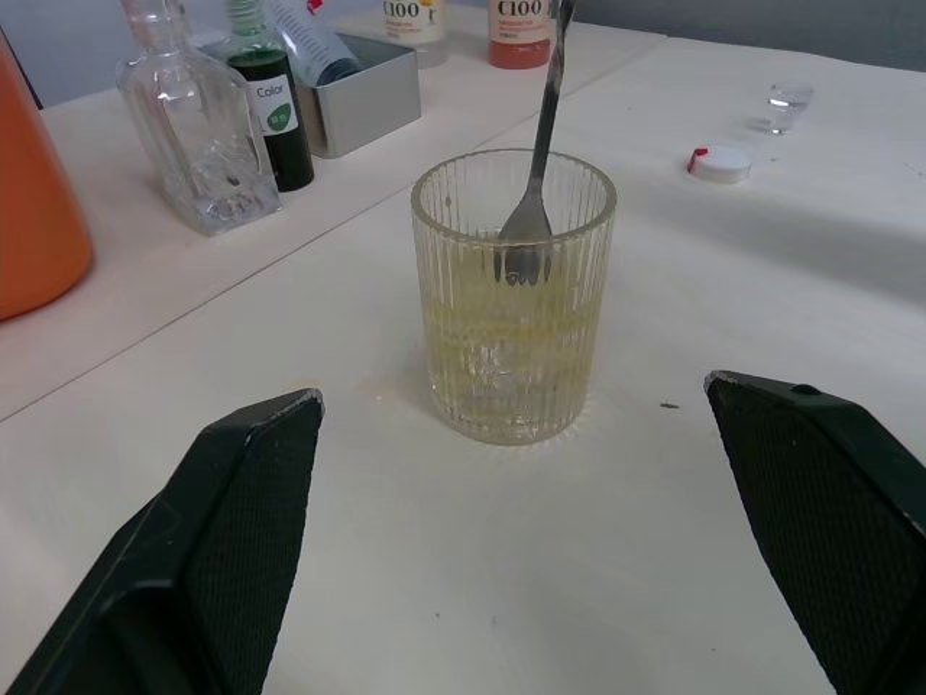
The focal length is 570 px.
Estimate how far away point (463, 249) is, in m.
0.18
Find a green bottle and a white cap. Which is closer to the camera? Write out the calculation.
Green bottle: at (255, 51), depth ~ 34.4 cm
White cap: at (715, 162), depth ~ 37.9 cm
Compare the depths: 34.4 < 37.9
Closer to the camera: green bottle
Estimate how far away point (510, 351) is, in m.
0.20
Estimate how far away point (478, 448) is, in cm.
23.1
